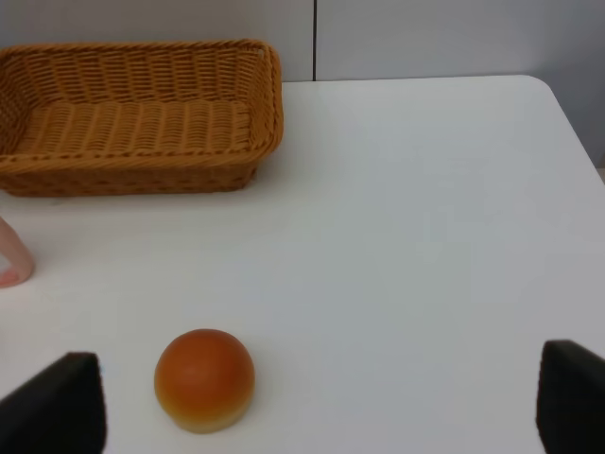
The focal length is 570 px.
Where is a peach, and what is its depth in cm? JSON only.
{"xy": [204, 378], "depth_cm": 36.5}
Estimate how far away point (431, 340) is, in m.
0.43
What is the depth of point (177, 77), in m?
0.62
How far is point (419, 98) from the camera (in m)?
0.65
